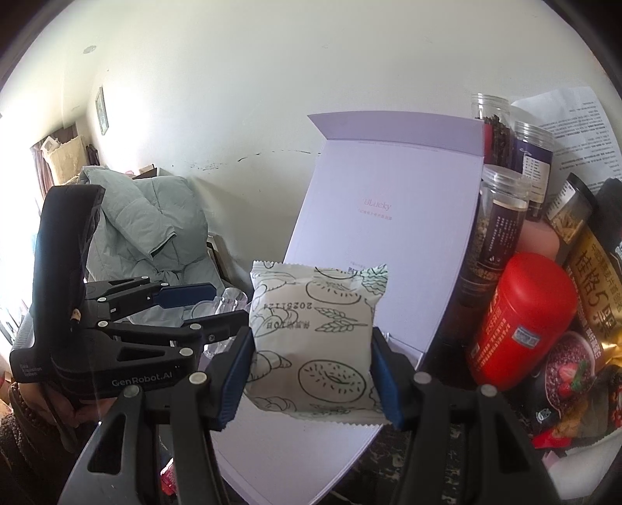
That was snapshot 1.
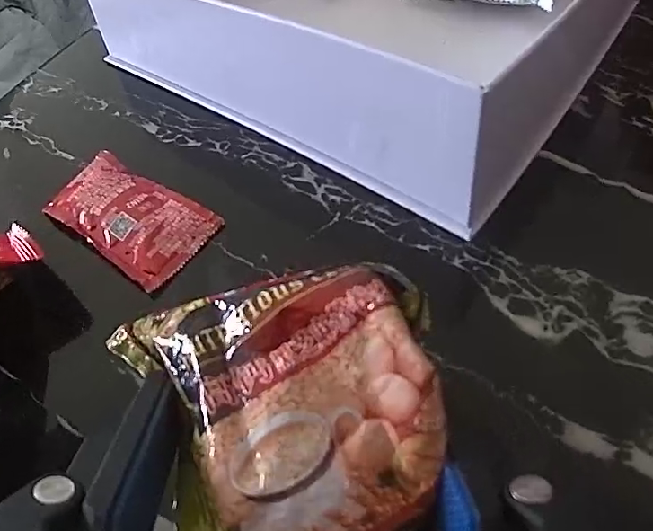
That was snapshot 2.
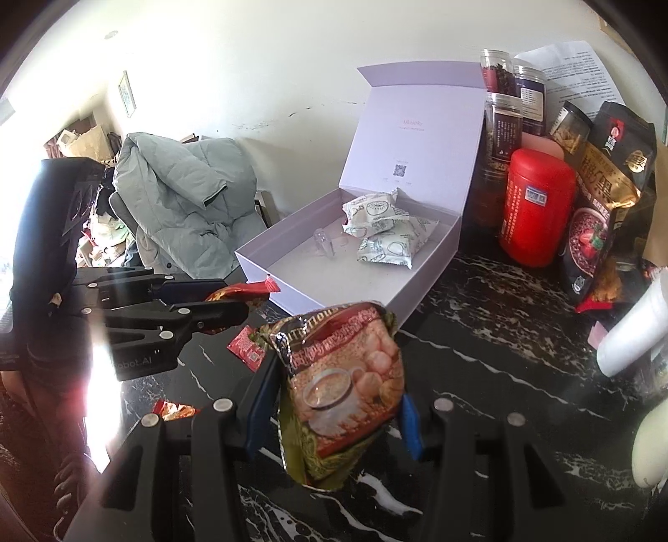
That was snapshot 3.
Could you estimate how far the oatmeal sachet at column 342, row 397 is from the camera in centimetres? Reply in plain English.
Seen from the camera, the oatmeal sachet at column 342, row 397 lies at a depth of 9 centimetres.
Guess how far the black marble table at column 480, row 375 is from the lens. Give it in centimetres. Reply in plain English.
The black marble table at column 480, row 375 lies at roughly 21 centimetres from the camera.
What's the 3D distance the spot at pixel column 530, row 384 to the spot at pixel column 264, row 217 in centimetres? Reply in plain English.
The 3D distance between the spot at pixel column 530, row 384 and the spot at pixel column 264, row 217 comes to 103 centimetres.
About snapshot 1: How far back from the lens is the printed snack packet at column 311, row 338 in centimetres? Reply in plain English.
Relative to the camera, the printed snack packet at column 311, row 338 sits at a depth of 10 centimetres.
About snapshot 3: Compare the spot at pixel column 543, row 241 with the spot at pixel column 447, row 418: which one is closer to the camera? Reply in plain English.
Between the spot at pixel column 543, row 241 and the spot at pixel column 447, row 418, the one more in the foreground is the spot at pixel column 447, row 418.
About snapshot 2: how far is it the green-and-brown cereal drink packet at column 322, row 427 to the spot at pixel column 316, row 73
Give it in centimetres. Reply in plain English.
The Euclidean distance from the green-and-brown cereal drink packet at column 322, row 427 to the spot at pixel column 316, row 73 measures 12 centimetres.
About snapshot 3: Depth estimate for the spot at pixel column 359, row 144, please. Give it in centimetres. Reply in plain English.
The spot at pixel column 359, row 144 appears at a camera distance of 40 centimetres.
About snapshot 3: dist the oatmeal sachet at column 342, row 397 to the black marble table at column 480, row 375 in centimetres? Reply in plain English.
The estimated distance from the black marble table at column 480, row 375 to the oatmeal sachet at column 342, row 397 is 19 centimetres.
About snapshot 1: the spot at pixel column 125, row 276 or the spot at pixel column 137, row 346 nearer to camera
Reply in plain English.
The spot at pixel column 125, row 276 and the spot at pixel column 137, row 346 differ in depth, and the closer of them is the spot at pixel column 137, row 346.
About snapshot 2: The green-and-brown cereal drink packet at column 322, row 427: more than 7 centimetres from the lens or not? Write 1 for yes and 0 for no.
1
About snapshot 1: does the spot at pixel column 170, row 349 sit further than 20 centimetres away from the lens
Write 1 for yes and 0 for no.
0
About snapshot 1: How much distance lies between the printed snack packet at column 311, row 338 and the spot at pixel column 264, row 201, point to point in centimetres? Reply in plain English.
distance from the printed snack packet at column 311, row 338 to the spot at pixel column 264, row 201 is roughly 56 centimetres
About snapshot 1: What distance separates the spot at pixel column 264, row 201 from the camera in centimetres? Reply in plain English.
The depth of the spot at pixel column 264, row 201 is 61 centimetres.
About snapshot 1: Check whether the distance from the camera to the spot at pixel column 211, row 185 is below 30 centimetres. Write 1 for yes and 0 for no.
0
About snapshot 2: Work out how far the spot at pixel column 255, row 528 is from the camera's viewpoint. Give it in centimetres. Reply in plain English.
Judging by eye, the spot at pixel column 255, row 528 is 8 centimetres from the camera.
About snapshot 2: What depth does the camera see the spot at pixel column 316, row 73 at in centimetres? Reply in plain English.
In camera coordinates, the spot at pixel column 316, row 73 has a depth of 17 centimetres.
